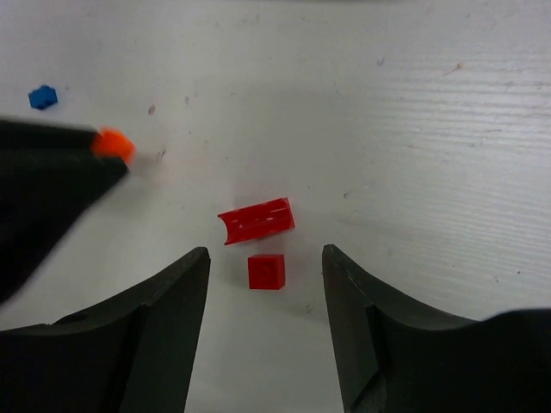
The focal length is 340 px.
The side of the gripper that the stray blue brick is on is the left.
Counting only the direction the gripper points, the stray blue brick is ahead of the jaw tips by 11.6cm.
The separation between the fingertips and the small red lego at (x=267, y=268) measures 2.4cm.
